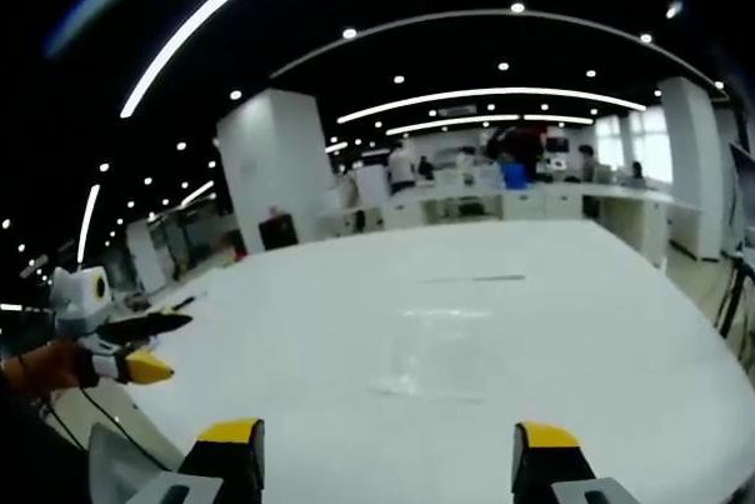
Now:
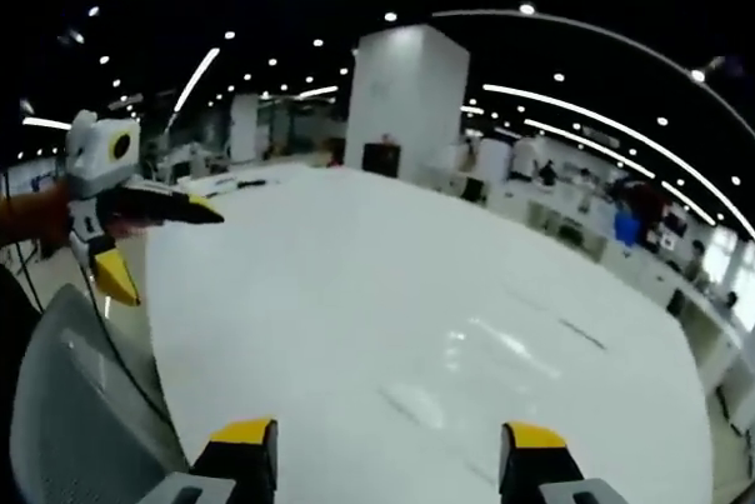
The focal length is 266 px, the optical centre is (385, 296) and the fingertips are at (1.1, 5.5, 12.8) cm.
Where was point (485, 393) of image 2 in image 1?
[445, 353]
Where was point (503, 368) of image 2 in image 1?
[453, 331]
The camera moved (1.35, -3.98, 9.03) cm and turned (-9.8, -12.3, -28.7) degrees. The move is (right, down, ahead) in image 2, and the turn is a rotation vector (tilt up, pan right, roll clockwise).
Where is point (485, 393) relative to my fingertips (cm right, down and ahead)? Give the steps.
Match in image 1: (445, 353)
Lens distortion: too large to triangulate
Estimated depth ≈ 28.8 cm
Right of the camera ≈ 12.0 cm
Down from the camera ≈ 11.7 cm
Offset = (right, down, depth) − fingertips = (12.0, 11.7, 28.8) − (1.1, 5.5, 12.8) = (10.9, 6.2, 16.0) cm
Would the fingertips close on that exact spot? no
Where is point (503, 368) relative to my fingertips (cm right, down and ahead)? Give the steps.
Match in image 1: (453, 331)
Lens distortion: too large to triangulate
Estimated depth ≈ 32.5 cm
Right of the camera ≈ 15.8 cm
Down from the camera ≈ 9.8 cm
Offset = (right, down, depth) − fingertips = (15.8, 9.8, 32.5) − (1.1, 5.5, 12.8) = (14.7, 4.3, 19.7) cm
Would the fingertips close on that exact spot? no
